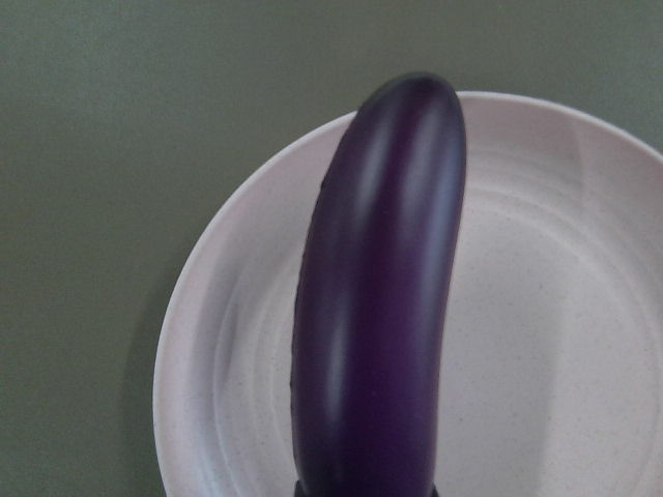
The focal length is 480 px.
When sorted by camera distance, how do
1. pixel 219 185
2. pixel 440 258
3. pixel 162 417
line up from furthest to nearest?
1. pixel 219 185
2. pixel 162 417
3. pixel 440 258

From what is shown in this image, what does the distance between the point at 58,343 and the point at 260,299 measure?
0.302 feet

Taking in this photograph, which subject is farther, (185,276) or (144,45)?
(144,45)

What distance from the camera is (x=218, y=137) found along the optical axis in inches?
8.28

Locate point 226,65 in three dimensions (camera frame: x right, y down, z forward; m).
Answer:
(-0.047, -0.082, 0.213)

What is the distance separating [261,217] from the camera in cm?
19.3

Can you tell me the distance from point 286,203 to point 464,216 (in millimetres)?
73

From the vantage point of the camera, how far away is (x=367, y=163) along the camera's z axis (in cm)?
16.5

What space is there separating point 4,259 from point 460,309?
198mm

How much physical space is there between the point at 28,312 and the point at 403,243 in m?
0.167

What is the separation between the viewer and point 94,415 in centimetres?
20.7

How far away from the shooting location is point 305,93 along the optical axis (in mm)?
210

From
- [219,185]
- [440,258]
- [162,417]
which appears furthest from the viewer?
[219,185]

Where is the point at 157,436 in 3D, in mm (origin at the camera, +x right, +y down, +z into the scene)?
(-67, 72, 186)

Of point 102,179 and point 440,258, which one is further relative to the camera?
point 102,179

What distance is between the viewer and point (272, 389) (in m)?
0.198

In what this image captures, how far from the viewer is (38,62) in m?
0.216

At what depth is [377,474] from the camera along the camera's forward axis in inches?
6.02

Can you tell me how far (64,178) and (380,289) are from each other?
151 mm

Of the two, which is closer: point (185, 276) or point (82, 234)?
point (185, 276)

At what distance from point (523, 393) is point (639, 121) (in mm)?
126

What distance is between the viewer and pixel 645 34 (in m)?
0.207

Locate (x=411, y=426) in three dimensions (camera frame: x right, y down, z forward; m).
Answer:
(0.026, 0.057, 0.157)
